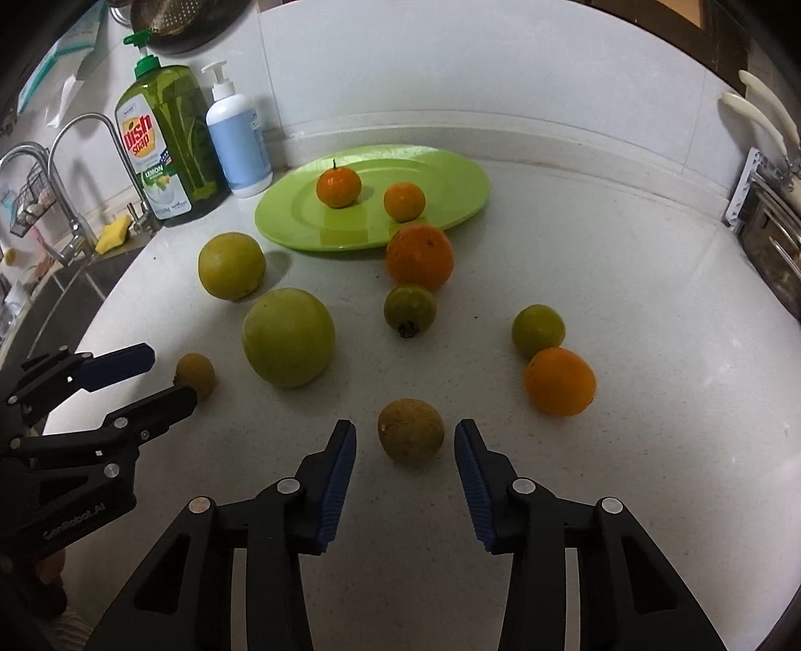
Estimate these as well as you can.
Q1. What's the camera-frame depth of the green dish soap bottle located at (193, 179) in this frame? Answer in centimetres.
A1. I'd estimate 26.6 cm.

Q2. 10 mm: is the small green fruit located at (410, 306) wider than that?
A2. Yes.

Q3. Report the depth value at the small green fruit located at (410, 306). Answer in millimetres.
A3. Roughly 158 mm from the viewpoint.

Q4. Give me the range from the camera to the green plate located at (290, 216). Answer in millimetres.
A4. Estimated at 248 mm.

